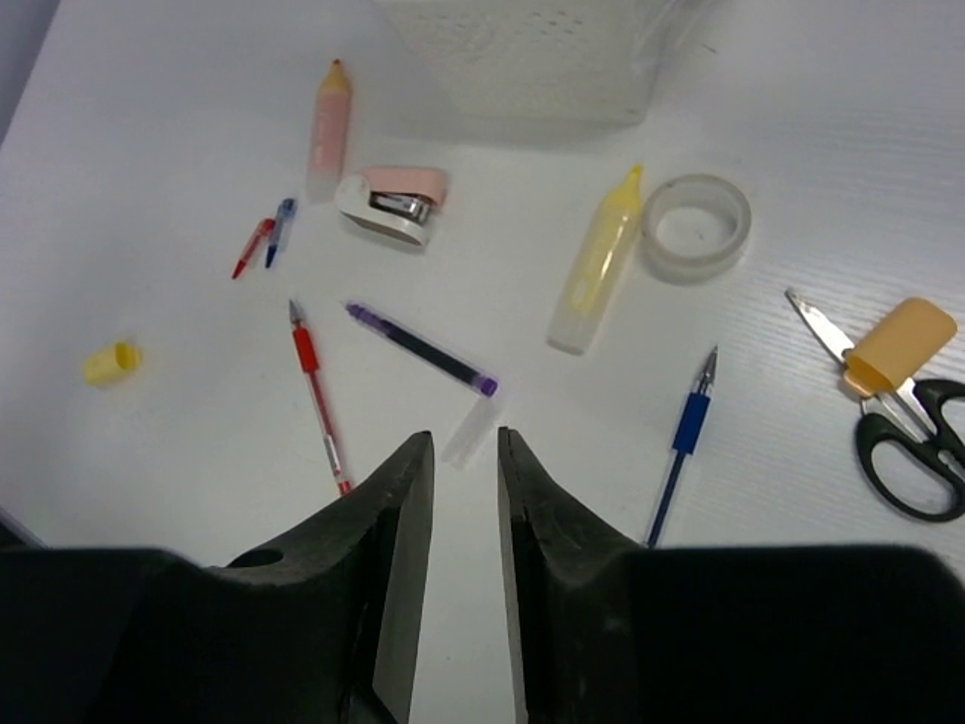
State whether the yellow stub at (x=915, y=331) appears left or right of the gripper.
right
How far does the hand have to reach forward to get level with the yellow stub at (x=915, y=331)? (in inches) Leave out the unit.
3.4
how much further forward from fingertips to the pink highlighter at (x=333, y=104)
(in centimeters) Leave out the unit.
31.5
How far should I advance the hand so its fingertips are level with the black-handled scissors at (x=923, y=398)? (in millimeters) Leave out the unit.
68
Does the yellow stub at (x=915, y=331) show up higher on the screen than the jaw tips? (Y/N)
Y.
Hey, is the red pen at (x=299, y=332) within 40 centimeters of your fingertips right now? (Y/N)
Y.
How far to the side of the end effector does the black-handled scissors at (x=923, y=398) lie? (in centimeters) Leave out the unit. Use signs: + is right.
19.1
